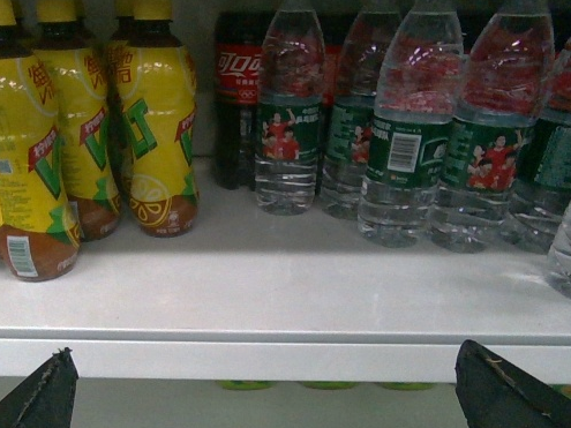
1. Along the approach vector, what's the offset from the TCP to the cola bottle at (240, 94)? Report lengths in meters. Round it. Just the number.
0.44
